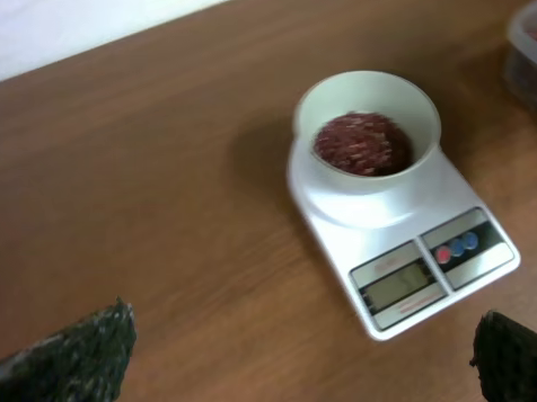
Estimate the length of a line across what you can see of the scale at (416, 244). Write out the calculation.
Physical size ~ 22.5 cm
Edge pixels: (324, 79), (449, 304)
Apparent size = sqrt((449 - 324)**2 + (304 - 79)**2) = 257 px
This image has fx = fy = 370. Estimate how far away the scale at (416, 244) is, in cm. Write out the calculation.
Depth = focal length * physical size / apparent size = 370 * 22.5 / 257 = 32.4 cm
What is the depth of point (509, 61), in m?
0.43
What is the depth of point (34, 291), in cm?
33.7
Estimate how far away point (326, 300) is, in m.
0.33
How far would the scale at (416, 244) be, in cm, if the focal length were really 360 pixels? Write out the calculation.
Depth = focal length * physical size / apparent size = 360 * 22.5 / 257 = 31.5 cm
